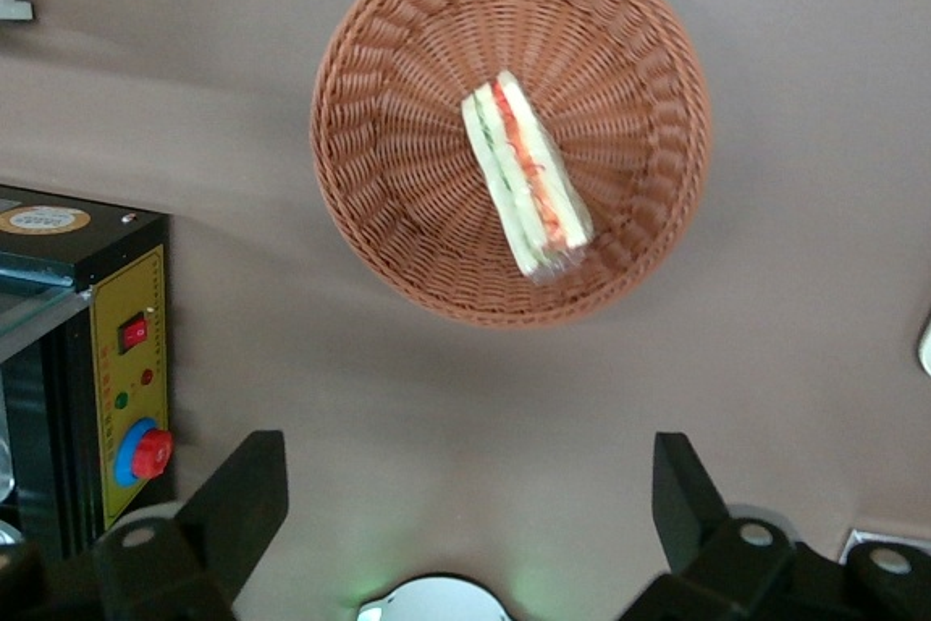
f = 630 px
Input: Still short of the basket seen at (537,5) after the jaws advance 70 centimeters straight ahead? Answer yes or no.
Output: no
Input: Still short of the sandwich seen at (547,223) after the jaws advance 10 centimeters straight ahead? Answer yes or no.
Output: yes
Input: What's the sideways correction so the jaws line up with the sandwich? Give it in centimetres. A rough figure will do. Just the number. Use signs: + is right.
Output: +3
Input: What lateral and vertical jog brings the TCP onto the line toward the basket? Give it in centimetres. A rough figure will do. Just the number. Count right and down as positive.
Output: (+3, -17)
